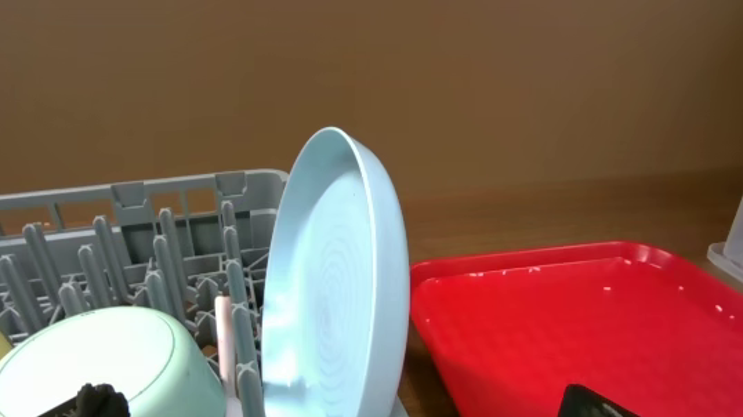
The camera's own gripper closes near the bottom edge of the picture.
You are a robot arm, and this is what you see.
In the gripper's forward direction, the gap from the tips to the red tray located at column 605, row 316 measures 10.2 inches.
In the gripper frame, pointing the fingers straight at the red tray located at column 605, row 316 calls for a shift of 9.2 inches right and 6.1 inches down.
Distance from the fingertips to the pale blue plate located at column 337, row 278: 6.8 inches.
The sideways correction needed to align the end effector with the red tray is 9.2 inches right.
